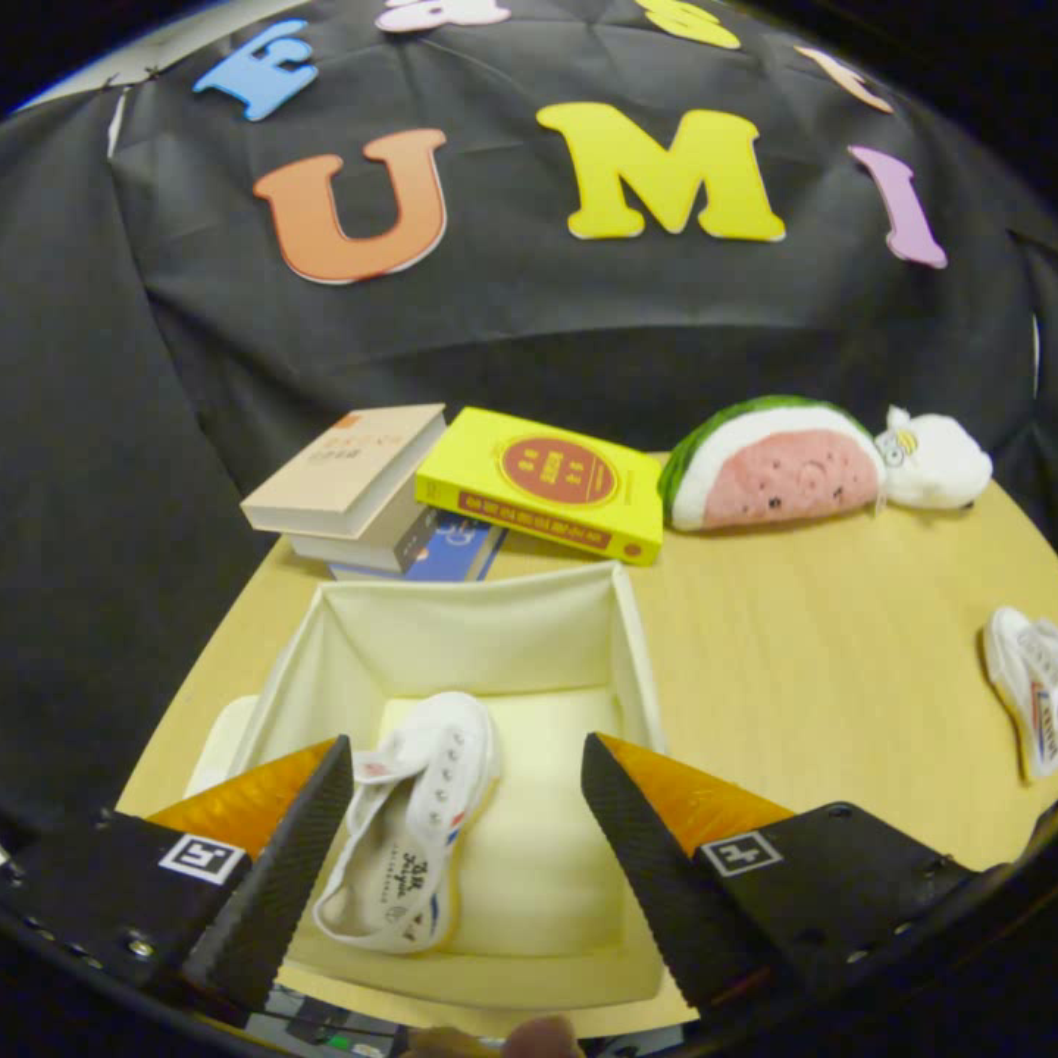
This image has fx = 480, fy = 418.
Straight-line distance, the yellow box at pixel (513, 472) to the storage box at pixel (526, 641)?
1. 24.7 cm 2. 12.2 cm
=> 1. 24.7 cm
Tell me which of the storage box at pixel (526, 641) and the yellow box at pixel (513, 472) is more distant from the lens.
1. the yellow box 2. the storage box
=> 1. the yellow box
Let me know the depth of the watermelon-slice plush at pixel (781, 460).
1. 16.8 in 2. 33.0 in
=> 1. 16.8 in
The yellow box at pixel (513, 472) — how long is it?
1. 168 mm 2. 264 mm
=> 2. 264 mm
